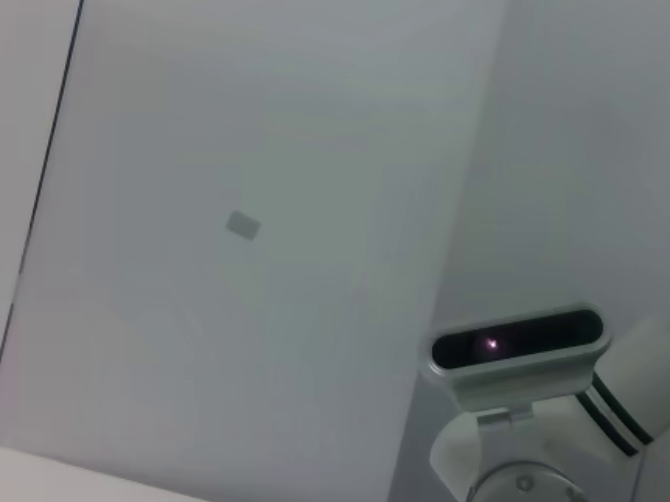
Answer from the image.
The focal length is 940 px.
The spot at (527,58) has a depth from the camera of 1.425 m.
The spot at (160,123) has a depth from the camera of 0.885 m.
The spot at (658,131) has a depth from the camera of 1.427 m.
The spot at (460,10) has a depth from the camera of 0.889 m.
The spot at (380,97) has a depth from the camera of 0.888 m.
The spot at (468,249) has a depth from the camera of 1.428 m.
